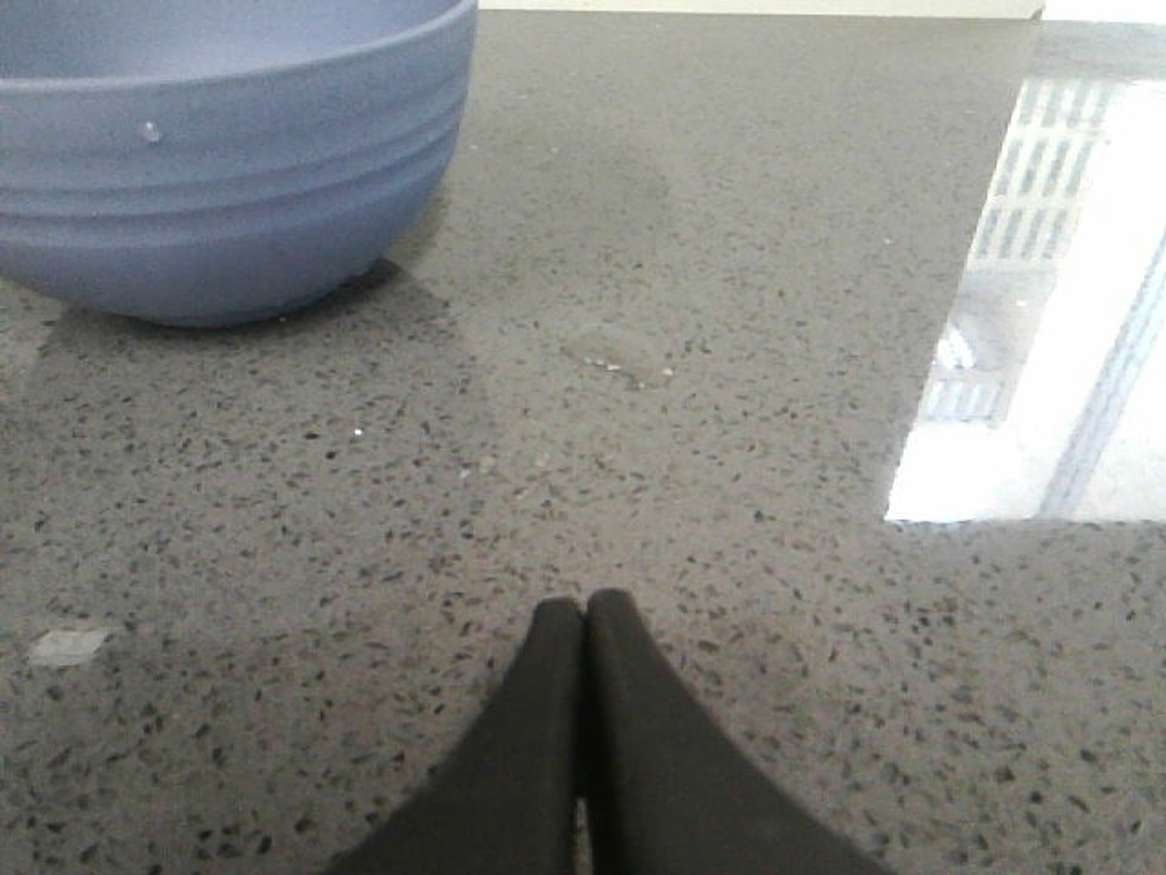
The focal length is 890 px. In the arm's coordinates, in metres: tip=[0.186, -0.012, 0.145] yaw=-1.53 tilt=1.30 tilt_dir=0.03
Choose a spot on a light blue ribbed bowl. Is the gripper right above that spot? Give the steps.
Light blue ribbed bowl: pixel (212, 159)
Where the gripper would land: (595, 789)
Gap right in the image ≈ -0.071 m
Gap up in the image ≈ 0.094 m
Image right, in the arm's axes = (cos(yaw), sin(yaw)) = (cos(-1.53), sin(-1.53)) = (0.041, -0.999)
Image up, in the arm's axes = (-sin(yaw), cos(yaw)) = (0.999, 0.041)
Move = gap right × image right + gap up × image up = -0.071 × (0.041, -0.999) + 0.094 × (0.999, 0.041) = (0.091, 0.075) m
Goal = tip + move = (0.186, -0.012) + (0.091, 0.075) = (0.277, 0.063) m
Distance to move = √(0.091² + 0.075²) = 0.118 m
Lined up (within 0.02 m)? 0.118 ≥ 0.02, so no
